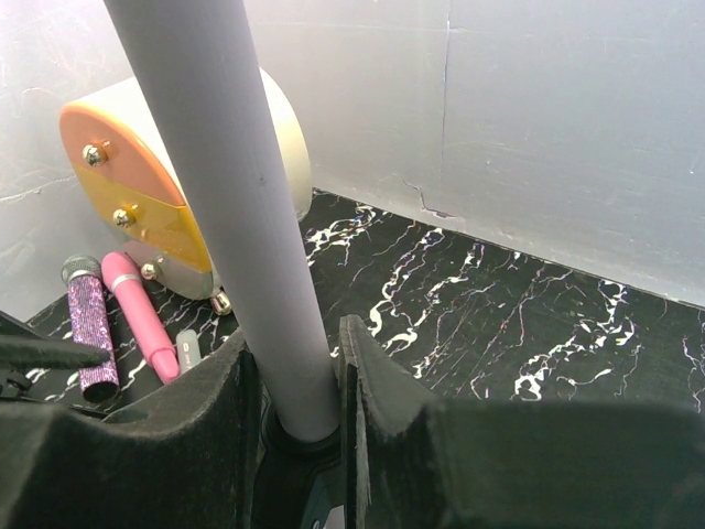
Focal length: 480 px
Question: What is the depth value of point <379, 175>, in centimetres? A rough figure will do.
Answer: 68 centimetres

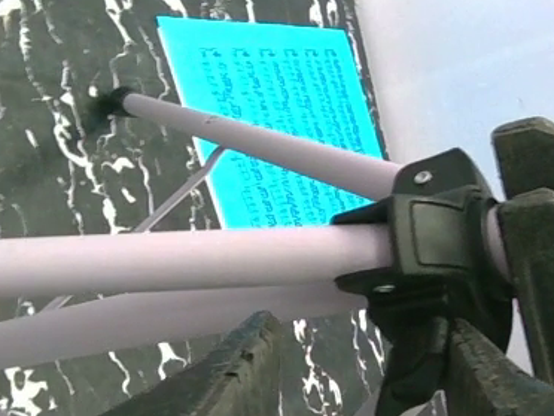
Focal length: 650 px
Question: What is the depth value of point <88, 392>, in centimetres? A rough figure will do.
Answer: 37 centimetres

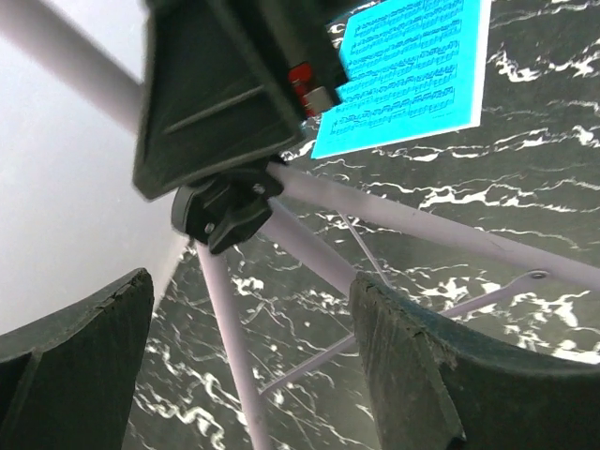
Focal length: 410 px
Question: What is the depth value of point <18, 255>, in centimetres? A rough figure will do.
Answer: 50 centimetres

